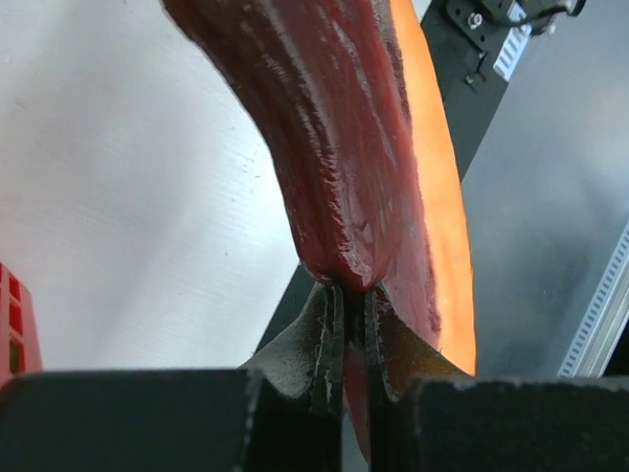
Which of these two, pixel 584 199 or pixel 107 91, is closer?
pixel 107 91

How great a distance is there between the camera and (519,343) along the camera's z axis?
1.903 ft

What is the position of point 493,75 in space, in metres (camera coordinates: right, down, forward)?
(0.191, -0.171, 0.462)

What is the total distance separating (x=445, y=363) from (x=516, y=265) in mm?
522

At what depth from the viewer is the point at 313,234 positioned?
0.127m

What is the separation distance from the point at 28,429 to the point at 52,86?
0.342 metres

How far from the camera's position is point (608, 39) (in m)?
0.532

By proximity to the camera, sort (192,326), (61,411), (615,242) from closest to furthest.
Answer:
(61,411), (192,326), (615,242)

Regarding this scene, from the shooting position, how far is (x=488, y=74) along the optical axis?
1.499ft

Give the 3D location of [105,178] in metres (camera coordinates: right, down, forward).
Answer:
(-0.149, -0.041, 0.339)

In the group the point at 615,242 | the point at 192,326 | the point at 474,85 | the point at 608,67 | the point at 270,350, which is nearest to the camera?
the point at 270,350

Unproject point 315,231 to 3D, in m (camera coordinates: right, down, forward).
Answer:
(0.001, -0.001, 0.126)

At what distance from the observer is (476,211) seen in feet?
1.625

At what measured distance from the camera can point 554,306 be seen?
0.595m

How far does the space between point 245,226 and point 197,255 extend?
45 millimetres

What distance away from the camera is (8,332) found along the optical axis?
0.757 ft

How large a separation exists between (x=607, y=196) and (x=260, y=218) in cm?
50.3

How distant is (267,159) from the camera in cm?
38.4

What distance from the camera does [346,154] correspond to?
0.117 metres

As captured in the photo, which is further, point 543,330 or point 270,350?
point 543,330

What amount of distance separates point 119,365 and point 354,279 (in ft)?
1.017

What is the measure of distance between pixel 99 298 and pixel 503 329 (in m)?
0.459

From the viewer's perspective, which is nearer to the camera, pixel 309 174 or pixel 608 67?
pixel 309 174
